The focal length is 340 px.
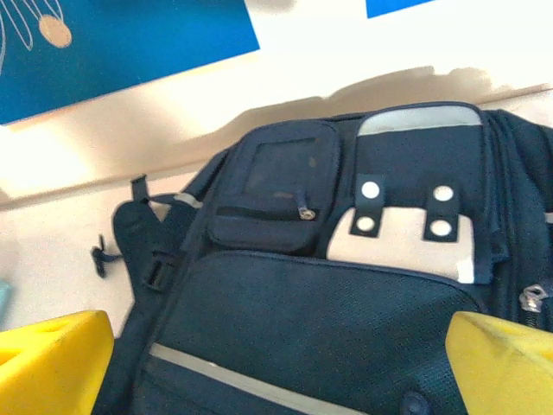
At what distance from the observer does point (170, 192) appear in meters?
0.486

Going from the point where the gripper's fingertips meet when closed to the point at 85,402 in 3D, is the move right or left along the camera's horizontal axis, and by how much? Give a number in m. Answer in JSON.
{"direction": "left", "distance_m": 0.048}

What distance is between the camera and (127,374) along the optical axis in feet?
0.867

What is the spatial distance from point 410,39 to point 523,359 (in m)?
0.402

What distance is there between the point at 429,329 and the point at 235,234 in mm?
186

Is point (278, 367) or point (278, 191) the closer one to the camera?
point (278, 367)

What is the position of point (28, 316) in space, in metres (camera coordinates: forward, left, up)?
(0.419, 0.306, -0.136)

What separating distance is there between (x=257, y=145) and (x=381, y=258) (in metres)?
0.204

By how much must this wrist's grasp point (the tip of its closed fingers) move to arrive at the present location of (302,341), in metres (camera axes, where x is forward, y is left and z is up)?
(0.144, -0.018, -0.061)

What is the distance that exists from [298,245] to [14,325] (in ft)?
1.250

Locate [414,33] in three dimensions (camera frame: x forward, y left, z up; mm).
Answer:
(379, -157, 196)

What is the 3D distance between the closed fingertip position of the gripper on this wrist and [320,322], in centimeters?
15.9

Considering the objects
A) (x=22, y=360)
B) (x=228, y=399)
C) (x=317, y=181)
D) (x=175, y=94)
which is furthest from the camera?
(x=175, y=94)

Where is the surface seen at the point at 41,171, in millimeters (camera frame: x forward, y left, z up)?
(580, 402, 62)

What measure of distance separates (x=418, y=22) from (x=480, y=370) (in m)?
0.394

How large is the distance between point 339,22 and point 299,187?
0.192 meters

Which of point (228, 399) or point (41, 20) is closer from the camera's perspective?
point (228, 399)

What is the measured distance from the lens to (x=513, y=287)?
8.76 inches

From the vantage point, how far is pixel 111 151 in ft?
1.776

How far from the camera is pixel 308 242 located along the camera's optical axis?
0.302 metres

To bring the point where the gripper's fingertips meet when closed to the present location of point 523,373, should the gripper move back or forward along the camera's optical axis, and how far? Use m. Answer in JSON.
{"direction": "back", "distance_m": 0.027}

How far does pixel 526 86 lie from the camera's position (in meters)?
0.419

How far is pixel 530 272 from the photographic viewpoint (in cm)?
22.4

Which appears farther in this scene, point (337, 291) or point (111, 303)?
point (111, 303)

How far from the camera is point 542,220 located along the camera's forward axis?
24.2 centimetres

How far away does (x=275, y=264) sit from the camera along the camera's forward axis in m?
0.286

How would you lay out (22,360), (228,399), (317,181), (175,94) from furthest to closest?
(175,94) > (317,181) > (228,399) > (22,360)
